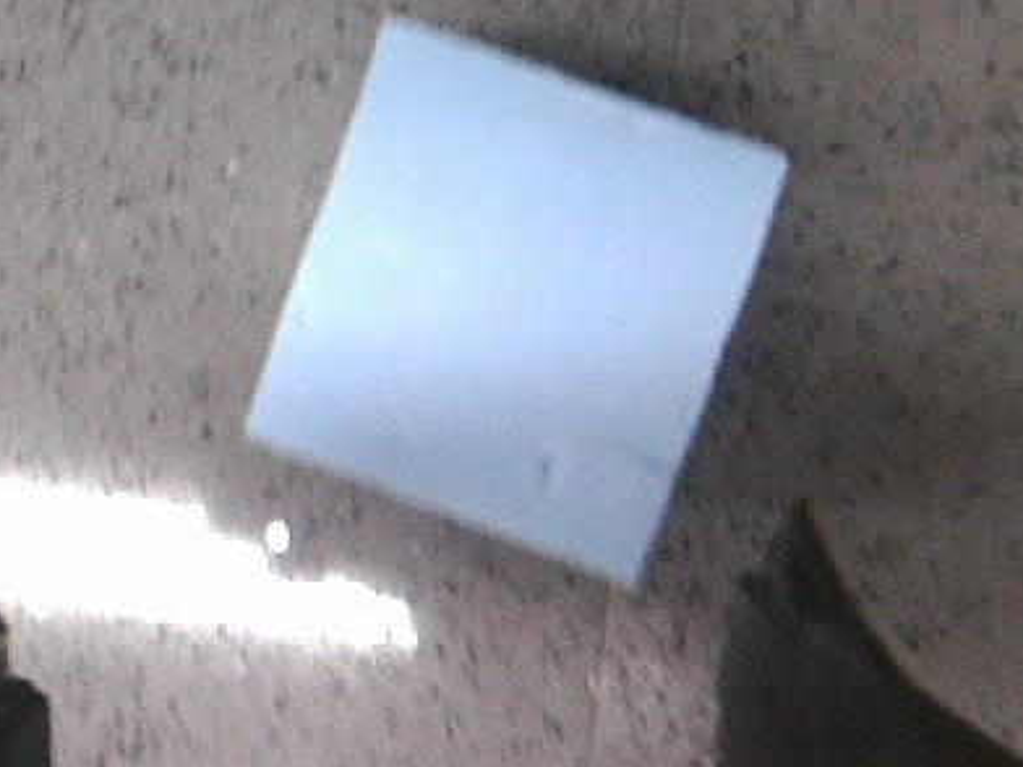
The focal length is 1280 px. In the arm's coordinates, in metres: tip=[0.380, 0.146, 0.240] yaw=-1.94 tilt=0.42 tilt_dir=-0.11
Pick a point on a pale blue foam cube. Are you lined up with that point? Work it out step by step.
Pale blue foam cube: at (525, 270)
Spot straight below the gripper: (448, 541)
Offset right in the picture ≈ 0.014 m
Offset up in the picture ≈ 0.044 m
Picture right, in the arm's axes = (cos(yaw), sin(yaw)) = (cos(-1.94), sin(-1.94)) = (-0.361, -0.933)
Picture up, in the arm's axes = (-sin(yaw), cos(yaw)) = (0.933, -0.361)
Move = offset right · picture right + offset up · picture up = 0.014 · (-0.361, -0.933) + 0.044 · (0.933, -0.361) = (0.036, -0.029) m
Goal = tip + move = (0.380, 0.146) + (0.036, -0.029) = (0.416, 0.117) m
Length of the move = √(0.036² + (-0.029)²) = 0.046 m
Lined up (within 0.02 m)? 0.046 ≥ 0.02, so no
